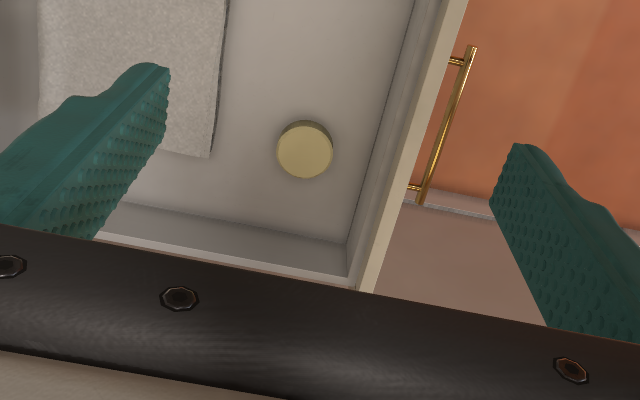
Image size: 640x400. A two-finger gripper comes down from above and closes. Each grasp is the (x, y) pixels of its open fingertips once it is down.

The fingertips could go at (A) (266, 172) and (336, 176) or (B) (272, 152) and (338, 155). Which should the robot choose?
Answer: B

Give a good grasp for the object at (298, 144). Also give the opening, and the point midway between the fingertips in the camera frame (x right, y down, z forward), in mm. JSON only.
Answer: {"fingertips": [[269, 141], [340, 150]], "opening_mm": 90, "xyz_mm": [-19, -68, 708]}

